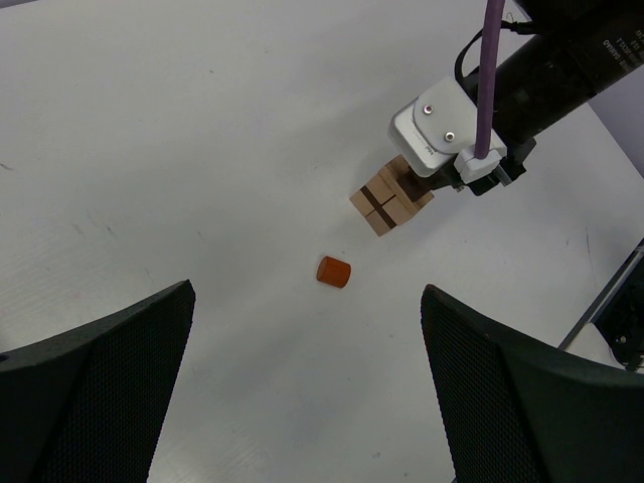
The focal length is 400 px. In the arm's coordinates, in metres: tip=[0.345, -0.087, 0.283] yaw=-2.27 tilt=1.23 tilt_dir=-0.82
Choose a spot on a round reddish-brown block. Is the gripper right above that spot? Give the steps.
Round reddish-brown block: pixel (334, 272)
Going straight down, the gripper lands at: (229, 343)
Error right in the image ≈ 0.104 m
Error up in the image ≈ 0.078 m
Image right, in the arm's axes = (cos(yaw), sin(yaw)) = (cos(-2.27), sin(-2.27)) = (-0.644, -0.765)
Image up, in the arm's axes = (-sin(yaw), cos(yaw)) = (0.765, -0.644)
Move = error right * image right + error up * image up = 0.104 * (-0.644, -0.765) + 0.078 * (0.765, -0.644) = (-0.007, -0.130) m
Goal = tip + move = (0.345, -0.087) + (-0.007, -0.130) = (0.338, -0.217) m
Length of the move = sqrt((-0.007)^2 + (-0.130)^2) = 0.130 m
Lined up (within 0.02 m)? 0.130 >= 0.02, so no
